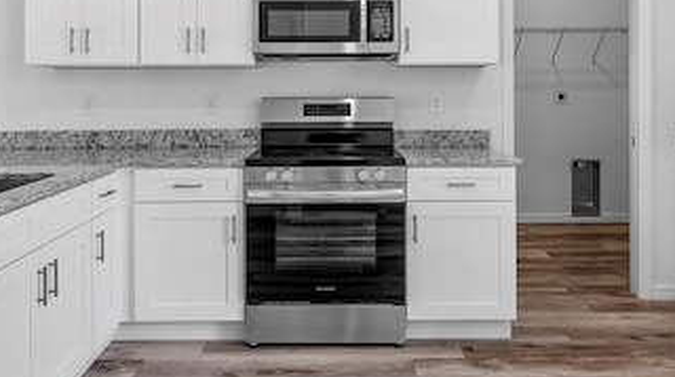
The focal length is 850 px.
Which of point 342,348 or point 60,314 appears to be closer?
point 60,314

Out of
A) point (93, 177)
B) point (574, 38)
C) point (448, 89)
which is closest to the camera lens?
point (93, 177)

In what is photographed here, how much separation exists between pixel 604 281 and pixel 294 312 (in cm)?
234

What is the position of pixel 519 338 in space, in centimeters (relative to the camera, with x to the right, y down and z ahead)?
(89, 73, 413)

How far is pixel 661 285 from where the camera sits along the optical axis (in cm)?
482

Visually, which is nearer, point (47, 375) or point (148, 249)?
point (47, 375)

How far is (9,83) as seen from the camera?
187 inches

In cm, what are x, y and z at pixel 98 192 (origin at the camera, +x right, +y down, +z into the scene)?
(-100, 2, 357)

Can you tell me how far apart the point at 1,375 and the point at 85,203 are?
3.64 ft

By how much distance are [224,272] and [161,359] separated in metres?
0.49

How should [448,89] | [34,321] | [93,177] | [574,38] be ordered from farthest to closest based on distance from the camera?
[574,38] > [448,89] > [93,177] > [34,321]

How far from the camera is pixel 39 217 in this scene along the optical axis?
272 cm

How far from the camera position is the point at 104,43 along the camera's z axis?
4.33 metres

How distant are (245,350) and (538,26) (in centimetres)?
510

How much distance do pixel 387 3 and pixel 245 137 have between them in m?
1.11

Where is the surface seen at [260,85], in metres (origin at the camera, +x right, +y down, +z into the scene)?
(-0.42, -0.57, 4.67)

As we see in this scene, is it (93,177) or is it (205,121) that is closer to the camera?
(93,177)

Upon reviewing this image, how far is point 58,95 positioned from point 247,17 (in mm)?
1231

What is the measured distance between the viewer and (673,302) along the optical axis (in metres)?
4.76

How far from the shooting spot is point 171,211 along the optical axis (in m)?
4.06

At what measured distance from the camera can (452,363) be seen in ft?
12.3

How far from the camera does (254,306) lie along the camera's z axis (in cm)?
402

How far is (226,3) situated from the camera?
14.1 ft
